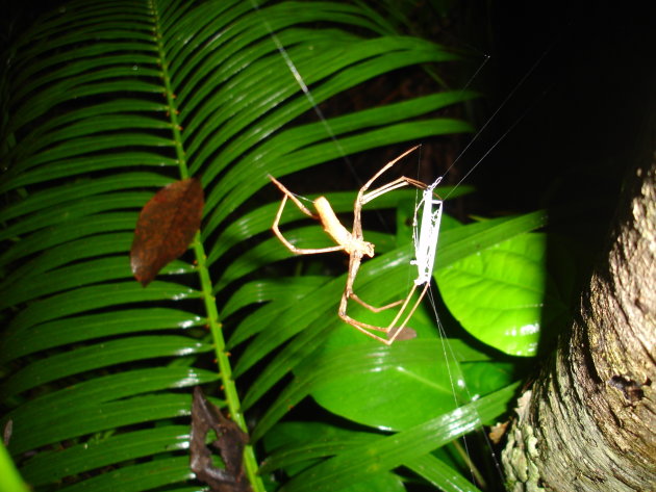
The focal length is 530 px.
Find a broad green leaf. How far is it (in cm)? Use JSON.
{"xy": [503, 293], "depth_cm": 15.5}
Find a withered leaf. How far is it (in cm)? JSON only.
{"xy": [166, 228], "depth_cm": 19.3}
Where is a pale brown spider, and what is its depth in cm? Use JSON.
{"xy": [358, 250], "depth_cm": 15.7}
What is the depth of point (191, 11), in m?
0.221
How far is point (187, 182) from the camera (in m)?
0.200
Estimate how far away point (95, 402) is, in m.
0.166
